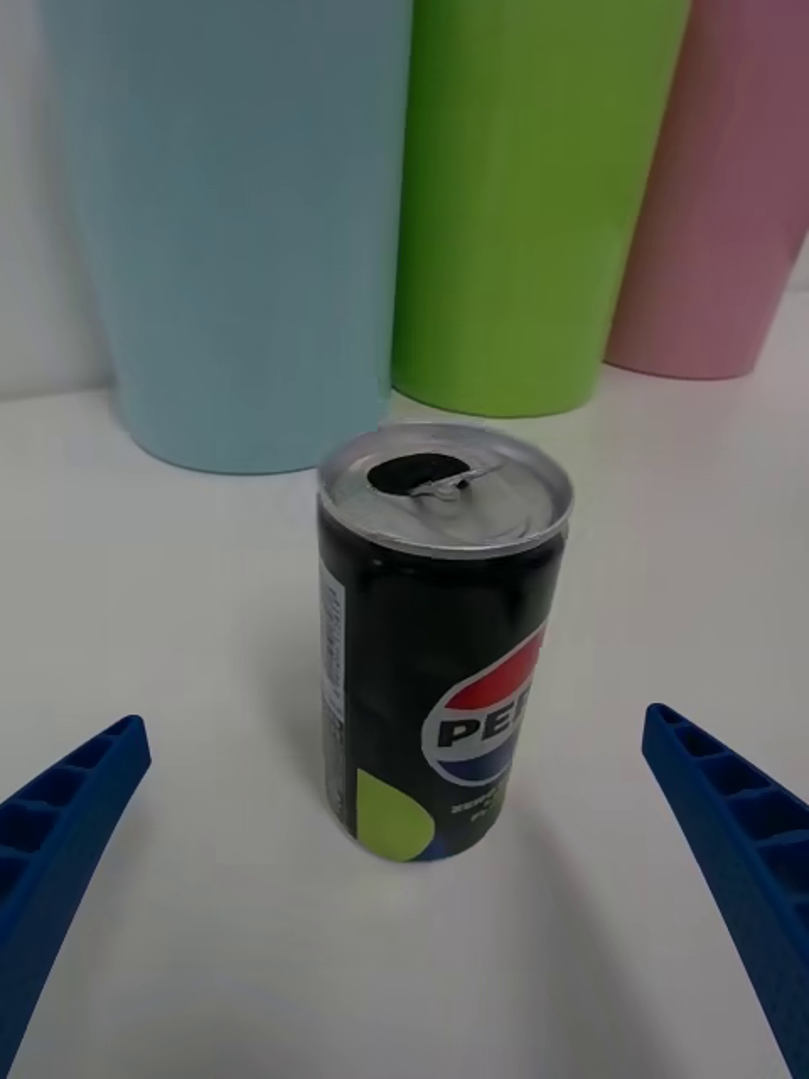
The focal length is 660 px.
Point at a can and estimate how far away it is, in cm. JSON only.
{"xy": [439, 579], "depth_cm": 11.9}
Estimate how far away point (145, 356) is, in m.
0.31
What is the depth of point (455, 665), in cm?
13.1
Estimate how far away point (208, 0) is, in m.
0.22
